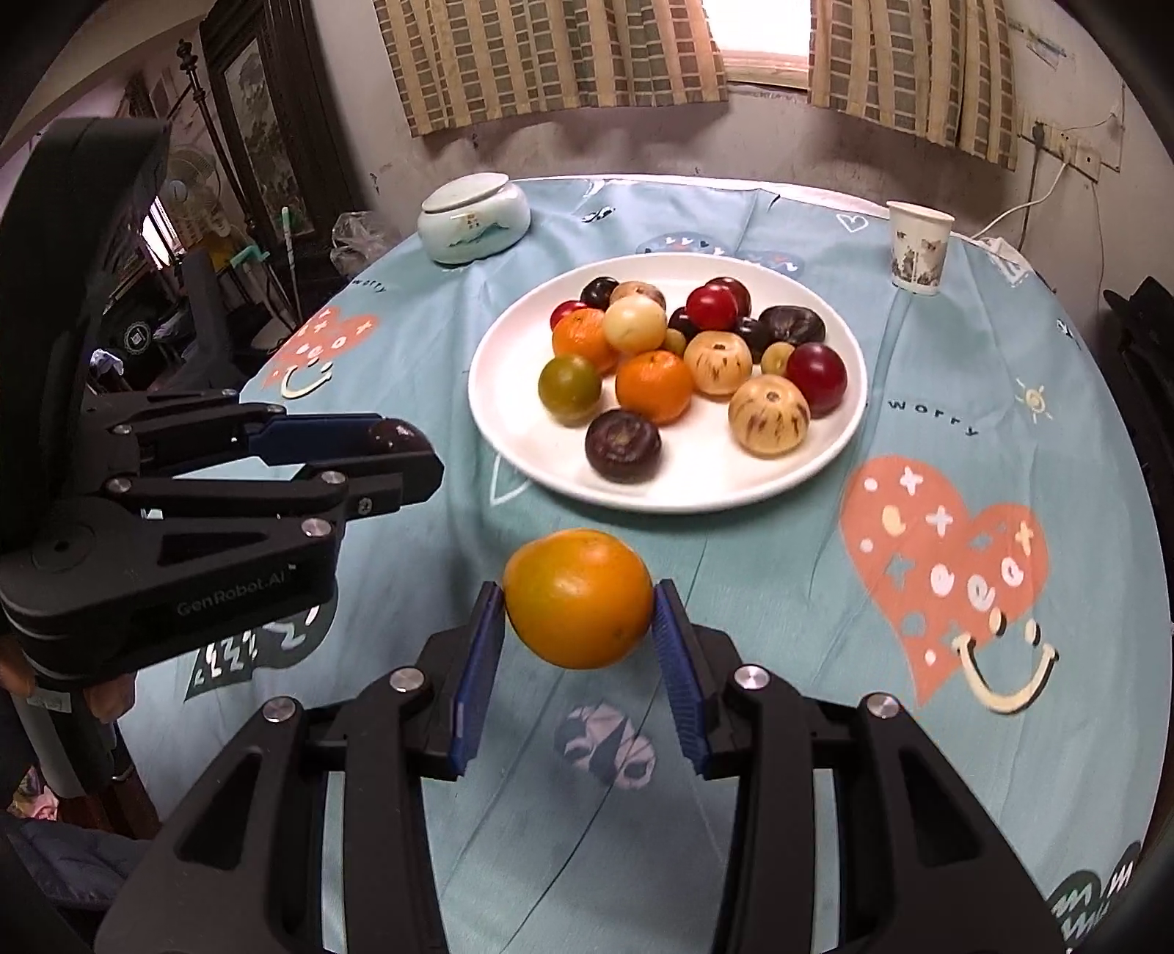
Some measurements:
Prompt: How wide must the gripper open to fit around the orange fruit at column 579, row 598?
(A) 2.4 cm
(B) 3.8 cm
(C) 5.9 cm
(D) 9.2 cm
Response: (B)

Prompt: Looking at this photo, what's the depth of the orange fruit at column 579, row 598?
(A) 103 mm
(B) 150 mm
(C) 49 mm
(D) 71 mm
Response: (A)

